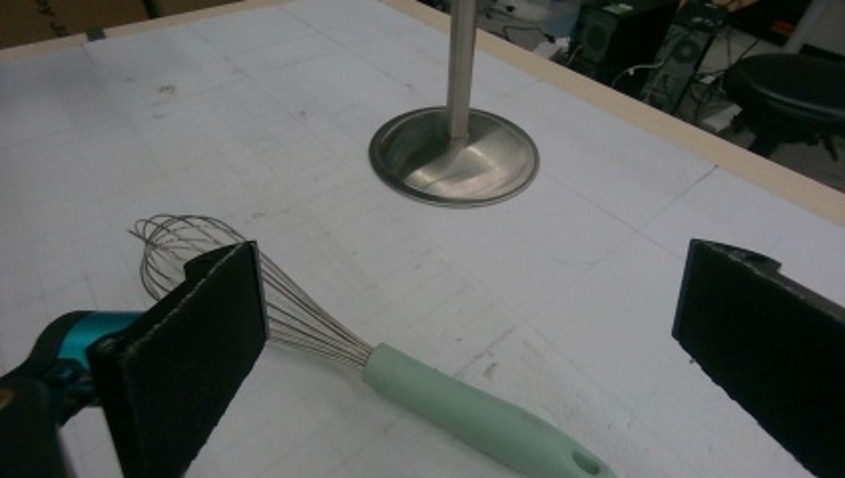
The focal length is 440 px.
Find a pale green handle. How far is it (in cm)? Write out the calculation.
Location: (491, 423)
Opposite edges: (476, 446), (500, 401)
Apparent size = √((500 - 476)² + (446 - 401)²) = 51 px
Actual size ≈ 2.3 cm
Distance from the camera = focal length × actual size / apparent size = 440 × 2.3 / 51 = 19.8 cm
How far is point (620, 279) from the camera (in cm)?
28.4
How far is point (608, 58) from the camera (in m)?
1.612
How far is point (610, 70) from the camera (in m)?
1.661
